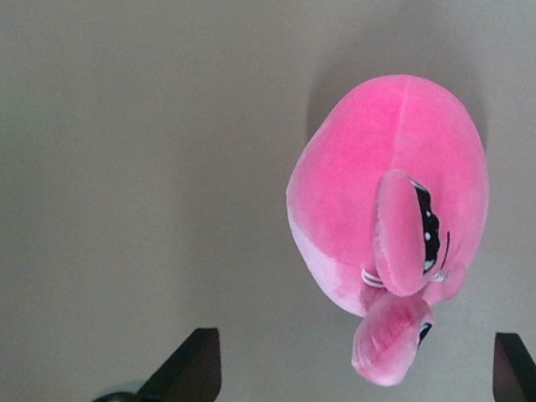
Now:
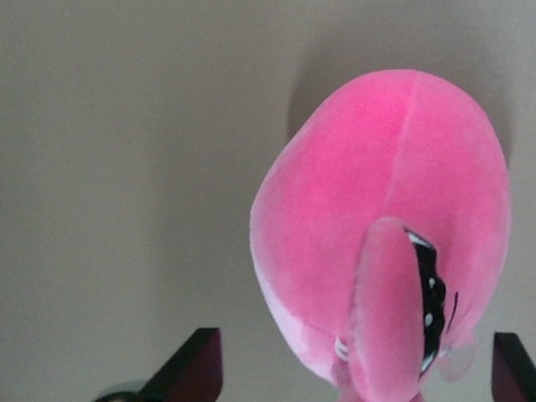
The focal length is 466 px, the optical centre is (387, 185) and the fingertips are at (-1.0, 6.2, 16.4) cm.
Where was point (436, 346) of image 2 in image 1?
[434, 258]
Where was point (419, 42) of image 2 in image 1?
[407, 54]
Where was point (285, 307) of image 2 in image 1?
[322, 252]
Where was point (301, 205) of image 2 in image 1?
[329, 176]
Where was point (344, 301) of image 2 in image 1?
[367, 237]
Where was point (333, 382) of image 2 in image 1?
[361, 308]
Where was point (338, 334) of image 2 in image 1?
[364, 265]
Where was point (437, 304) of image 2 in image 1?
[433, 228]
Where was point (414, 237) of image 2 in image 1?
[414, 182]
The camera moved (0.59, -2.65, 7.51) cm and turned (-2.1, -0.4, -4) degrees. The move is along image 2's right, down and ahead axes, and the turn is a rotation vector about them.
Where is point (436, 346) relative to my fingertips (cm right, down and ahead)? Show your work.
In image 1: (434, 258)
Lens distortion: small
Without the rotation = (434, 258) rotated by (2.1, 0.4, 4) degrees = (432, 244)
Parallax in y = 244 − 346 = -102 px
Pixels from centre = 244 − 185 = 59 px
Depth = (focal length × move down − pixels from centre × move ahead) / parallax = (466 × (-2.65) − 59 × 7.51) / (-102) = (-1234.9 − 443.09) / (-102) = -1677.99 / (-102) = 16.5 cm
Right of the camera = (x − centre x) × depth / focal length = (436 − 387) × 16.5 / 466 = 1.7 cm
Down from the camera = (y − centre y) × depth / focal length = (346 − 185) × 16.5 / 466 = 5.7 cm
Offset = (right, down, depth) − fingertips = (1.7, 5.7, 16.5) − (-1.0, 6.2, 16.4) = (2.7, -0.5, 0.1) cm
If I closed now, would that point be between the fingertips? maybe
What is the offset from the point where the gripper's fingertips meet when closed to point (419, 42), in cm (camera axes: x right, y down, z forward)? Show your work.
In image 1: (407, 54)
Lens distortion: small
Without the rotation = (407, 54) rotated by (2.1, 0.4, 4) degrees = (420, 37)
Parallax in y = 37 − 42 = -5 px, too small to triangulate
Depth ≈ 29.7 cm
Right of the camera = (x − centre x) × depth / focal length = (419 − 387) × 29.7 / 466 = 2.0 cm
Down from the camera = (y − centre y) × depth / focal length = (42 − 185) × 29.7 / 466 = -9.1 cm
Offset = (right, down, depth) − fingertips = (2.0, -9.1, 29.7) − (-1.0, 6.2, 16.4) = (3.0, -15.3, 13.3) cm
If I closed now, would that point be between the fingertips? no
